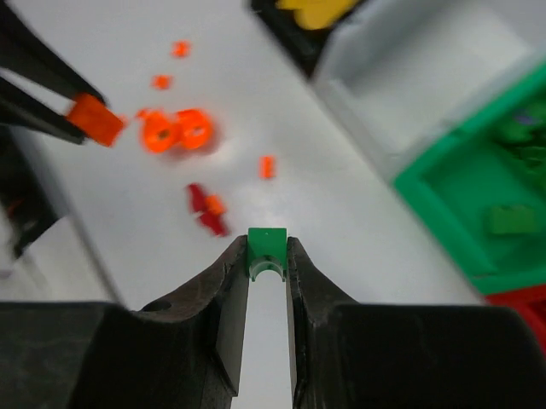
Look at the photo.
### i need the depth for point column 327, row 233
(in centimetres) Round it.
Point column 327, row 233 sits about 35 cm away.

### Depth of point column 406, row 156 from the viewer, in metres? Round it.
The depth is 0.27 m.

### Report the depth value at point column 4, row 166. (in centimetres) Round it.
Somewhere near 48 cm.

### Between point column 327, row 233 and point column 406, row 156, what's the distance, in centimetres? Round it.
Around 12 cm.

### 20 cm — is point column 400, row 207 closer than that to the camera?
nope

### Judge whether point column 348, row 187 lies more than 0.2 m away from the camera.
yep

